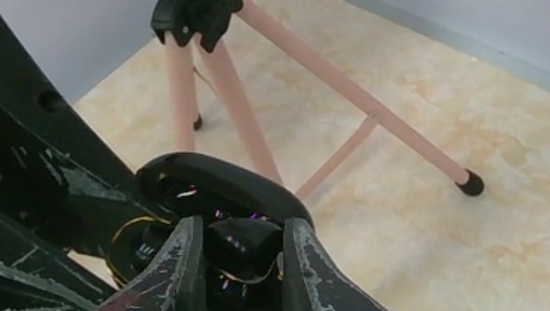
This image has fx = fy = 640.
1. How far from the camera would you say pixel (430, 256) is in cm?
about 55.8 cm
2. Could you check if pixel (469, 113) is closer to the camera than 30 cm? Return a boolean.
false
3. Estimate how far from the lens pixel (39, 225) is. Give it in cm.
about 22.2 cm
4. How far from the camera would you say pixel (169, 132) is in cm?
about 72.4 cm
